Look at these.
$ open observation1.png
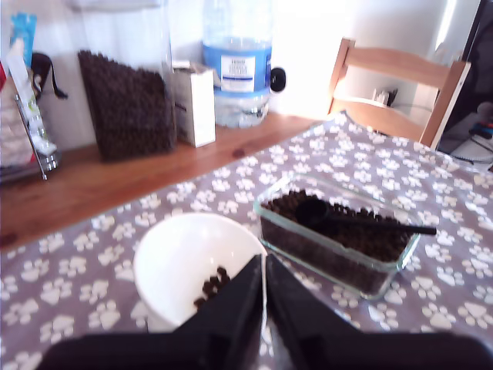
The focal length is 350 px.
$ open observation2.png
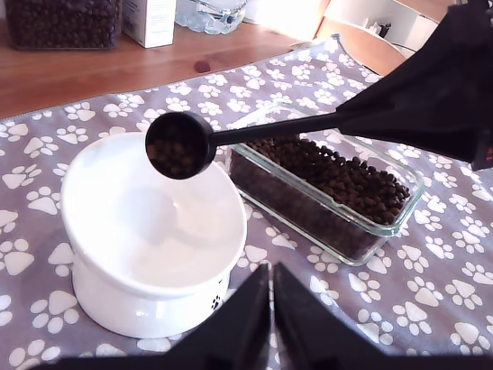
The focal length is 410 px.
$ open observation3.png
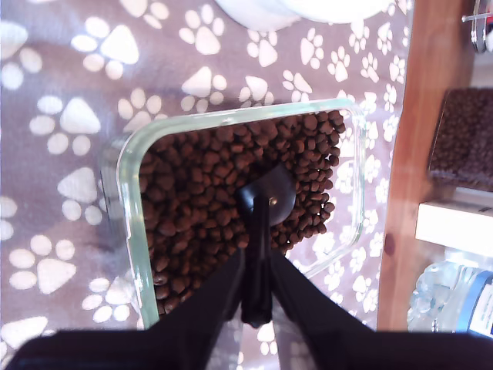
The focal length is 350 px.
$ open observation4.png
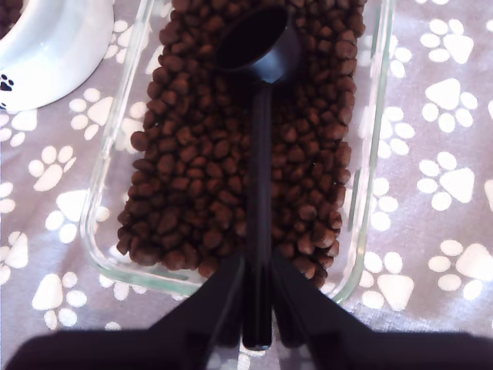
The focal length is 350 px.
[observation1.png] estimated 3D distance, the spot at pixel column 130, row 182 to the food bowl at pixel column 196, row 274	29.0 cm
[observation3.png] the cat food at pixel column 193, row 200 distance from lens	19.2 cm
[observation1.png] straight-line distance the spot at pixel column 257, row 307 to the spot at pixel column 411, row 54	84.2 cm
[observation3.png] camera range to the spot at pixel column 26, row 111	16.7 cm
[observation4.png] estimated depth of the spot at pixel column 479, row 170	19.9 cm
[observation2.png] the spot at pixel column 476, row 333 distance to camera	34.8 cm
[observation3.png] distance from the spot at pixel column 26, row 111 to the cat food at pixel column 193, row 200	9.1 cm
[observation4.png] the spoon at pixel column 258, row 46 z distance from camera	17.5 cm
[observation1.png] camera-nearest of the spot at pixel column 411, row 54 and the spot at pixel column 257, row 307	the spot at pixel column 257, row 307
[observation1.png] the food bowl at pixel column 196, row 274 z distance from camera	35.1 cm
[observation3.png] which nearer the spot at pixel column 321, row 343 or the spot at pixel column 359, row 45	the spot at pixel column 321, row 343
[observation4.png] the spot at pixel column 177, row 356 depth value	5.3 cm
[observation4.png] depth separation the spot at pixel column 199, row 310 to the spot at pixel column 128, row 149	12.7 cm
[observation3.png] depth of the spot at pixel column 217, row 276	10.6 cm
